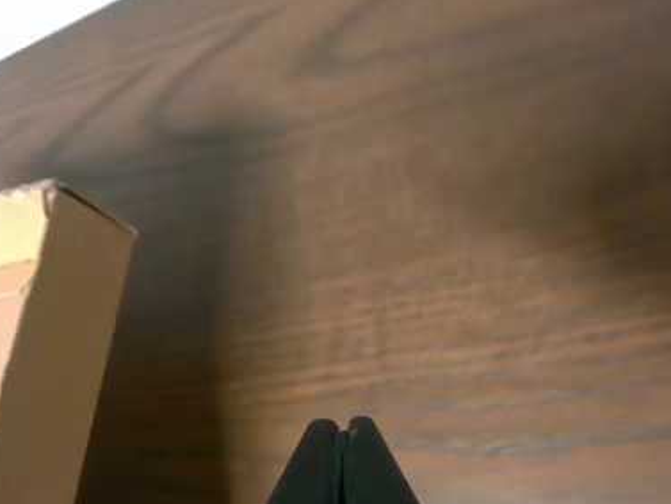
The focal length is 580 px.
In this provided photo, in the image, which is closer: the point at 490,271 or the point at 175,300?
the point at 490,271

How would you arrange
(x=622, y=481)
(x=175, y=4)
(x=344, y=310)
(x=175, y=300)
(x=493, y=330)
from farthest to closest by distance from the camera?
(x=175, y=4) → (x=175, y=300) → (x=344, y=310) → (x=493, y=330) → (x=622, y=481)

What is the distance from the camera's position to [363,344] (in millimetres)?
250

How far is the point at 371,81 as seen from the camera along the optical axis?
0.280m

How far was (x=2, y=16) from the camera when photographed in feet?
1.292

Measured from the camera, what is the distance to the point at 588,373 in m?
0.209

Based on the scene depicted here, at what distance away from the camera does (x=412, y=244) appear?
0.251 meters

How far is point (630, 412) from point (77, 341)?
0.191 m

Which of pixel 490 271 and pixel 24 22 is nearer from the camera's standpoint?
pixel 490 271

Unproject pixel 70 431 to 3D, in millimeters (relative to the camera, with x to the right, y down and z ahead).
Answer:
(-85, 58, 185)

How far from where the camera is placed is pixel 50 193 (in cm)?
19.2

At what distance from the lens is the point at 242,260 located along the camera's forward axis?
0.944ft

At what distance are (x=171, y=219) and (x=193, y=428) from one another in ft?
0.364

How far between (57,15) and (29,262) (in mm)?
243

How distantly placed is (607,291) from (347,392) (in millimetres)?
112

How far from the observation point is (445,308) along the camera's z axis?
238 millimetres

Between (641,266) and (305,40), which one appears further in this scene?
(305,40)

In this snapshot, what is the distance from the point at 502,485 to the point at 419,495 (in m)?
0.033

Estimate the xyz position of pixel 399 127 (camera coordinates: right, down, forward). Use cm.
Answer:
(3.0, -5.8, 26.7)

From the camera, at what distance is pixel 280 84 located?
1.000ft

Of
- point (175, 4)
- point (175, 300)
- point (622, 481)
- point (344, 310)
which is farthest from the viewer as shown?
point (175, 4)

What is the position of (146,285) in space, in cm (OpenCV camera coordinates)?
(-10.1, 1.8, 31.2)

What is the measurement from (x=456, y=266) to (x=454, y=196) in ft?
0.100
